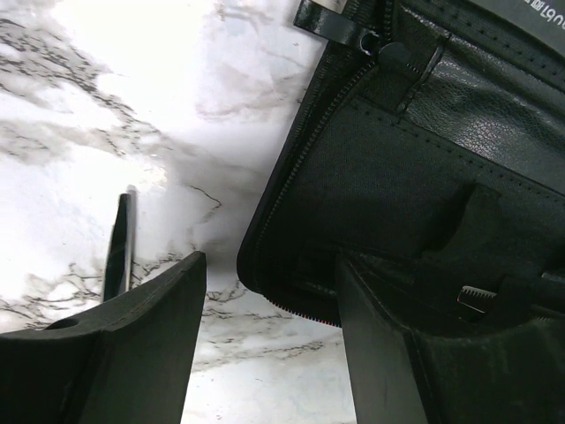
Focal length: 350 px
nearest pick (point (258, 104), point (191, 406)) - point (258, 104)
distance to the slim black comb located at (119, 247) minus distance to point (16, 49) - 3 cm
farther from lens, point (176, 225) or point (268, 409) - point (268, 409)
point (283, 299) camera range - 15 cm
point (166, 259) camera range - 15 cm
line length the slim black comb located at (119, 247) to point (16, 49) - 8 cm
